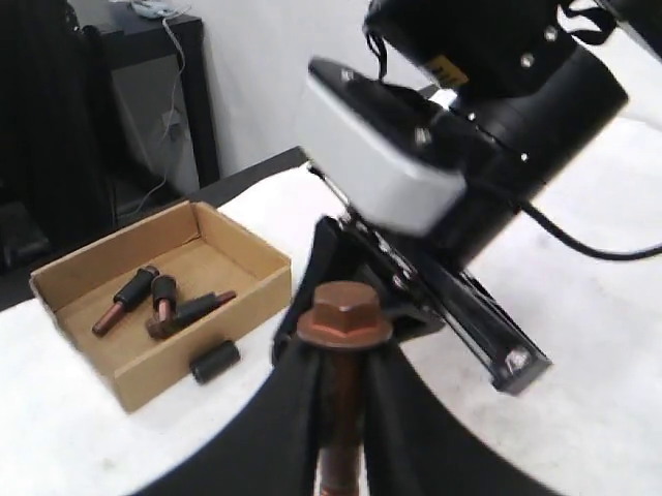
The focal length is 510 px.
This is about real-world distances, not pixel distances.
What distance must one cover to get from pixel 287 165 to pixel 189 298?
255 mm

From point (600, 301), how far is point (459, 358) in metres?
0.14

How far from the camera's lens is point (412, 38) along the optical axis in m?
0.20

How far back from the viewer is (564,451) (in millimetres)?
322

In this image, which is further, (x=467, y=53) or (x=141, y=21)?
(x=141, y=21)

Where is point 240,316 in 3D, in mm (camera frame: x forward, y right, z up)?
(393, -70, -70)

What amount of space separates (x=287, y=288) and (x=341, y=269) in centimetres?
18.7

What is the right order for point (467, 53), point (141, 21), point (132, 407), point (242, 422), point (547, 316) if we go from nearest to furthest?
1. point (242, 422)
2. point (467, 53)
3. point (132, 407)
4. point (547, 316)
5. point (141, 21)

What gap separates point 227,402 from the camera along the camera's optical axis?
0.36m

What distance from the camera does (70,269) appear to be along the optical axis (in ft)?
1.44

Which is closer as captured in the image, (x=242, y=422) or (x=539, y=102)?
(x=242, y=422)

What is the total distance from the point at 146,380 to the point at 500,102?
0.948 ft

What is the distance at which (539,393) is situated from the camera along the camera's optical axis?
357mm

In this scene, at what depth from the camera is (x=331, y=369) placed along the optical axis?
0.331 ft

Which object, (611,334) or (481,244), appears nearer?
(481,244)

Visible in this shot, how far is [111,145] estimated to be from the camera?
2.05 m

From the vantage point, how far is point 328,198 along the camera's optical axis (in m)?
0.58

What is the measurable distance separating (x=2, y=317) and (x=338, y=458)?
43.3 cm

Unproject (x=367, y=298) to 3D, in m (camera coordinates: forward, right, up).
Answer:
(0.106, 0.007, -0.015)

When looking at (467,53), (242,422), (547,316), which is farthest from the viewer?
(547,316)

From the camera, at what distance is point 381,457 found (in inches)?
3.37

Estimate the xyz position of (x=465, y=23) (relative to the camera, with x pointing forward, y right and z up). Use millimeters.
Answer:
(190, 49, 75)

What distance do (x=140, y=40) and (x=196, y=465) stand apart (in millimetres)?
1319
